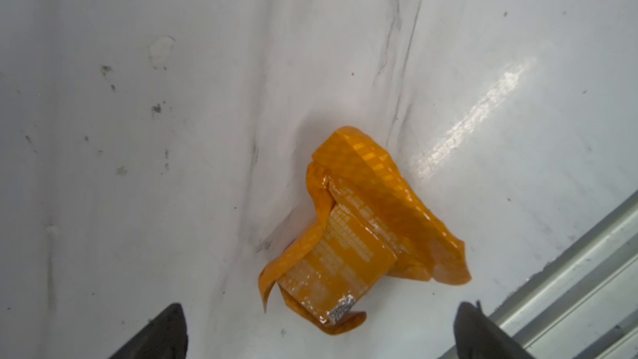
Check: the aluminium rail located at (614, 285) lies to the left of the end effector? Answer yes or no.
no

how much further forward from the fingertips to the aluminium rail located at (614, 285)
Roughly is fine. Say it as you would aloud.
twenty-six millimetres

